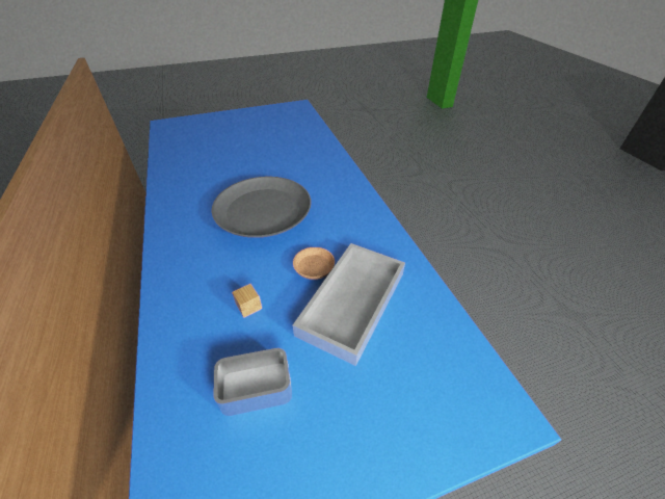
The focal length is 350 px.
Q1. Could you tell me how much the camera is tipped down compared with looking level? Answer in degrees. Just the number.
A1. 45

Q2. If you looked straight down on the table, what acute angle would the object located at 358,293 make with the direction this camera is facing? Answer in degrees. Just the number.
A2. 28

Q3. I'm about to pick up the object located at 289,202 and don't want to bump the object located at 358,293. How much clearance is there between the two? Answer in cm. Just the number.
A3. 15.3

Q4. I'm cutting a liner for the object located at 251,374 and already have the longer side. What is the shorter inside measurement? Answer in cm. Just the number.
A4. 6.7

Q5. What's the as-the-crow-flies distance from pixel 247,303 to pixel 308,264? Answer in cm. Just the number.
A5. 18.0

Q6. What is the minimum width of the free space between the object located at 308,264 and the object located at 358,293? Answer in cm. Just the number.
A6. 0.8

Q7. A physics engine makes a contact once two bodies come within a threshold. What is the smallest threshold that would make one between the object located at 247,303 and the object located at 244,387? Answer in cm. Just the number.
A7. 11.3

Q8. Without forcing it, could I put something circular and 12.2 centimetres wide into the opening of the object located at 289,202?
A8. Yep

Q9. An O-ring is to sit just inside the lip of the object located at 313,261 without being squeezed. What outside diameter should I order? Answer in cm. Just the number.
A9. 9.0

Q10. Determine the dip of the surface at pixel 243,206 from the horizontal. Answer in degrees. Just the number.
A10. 0

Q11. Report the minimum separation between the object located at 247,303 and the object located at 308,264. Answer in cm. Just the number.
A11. 10.5

